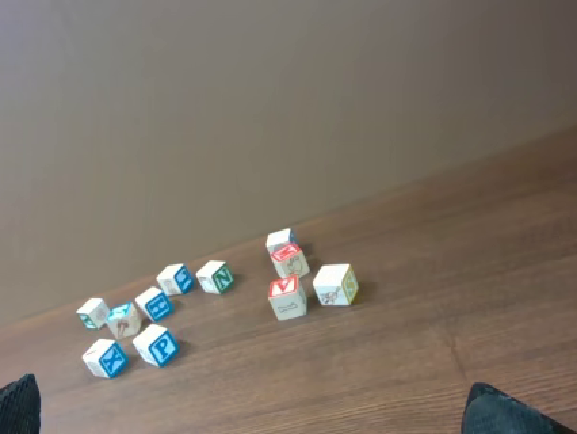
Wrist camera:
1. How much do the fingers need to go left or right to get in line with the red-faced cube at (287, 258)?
Right: 1.5 in
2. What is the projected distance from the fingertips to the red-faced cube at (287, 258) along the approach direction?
14.5 in
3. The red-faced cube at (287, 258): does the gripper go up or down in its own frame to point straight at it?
Down
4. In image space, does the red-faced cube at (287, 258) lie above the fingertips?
Yes
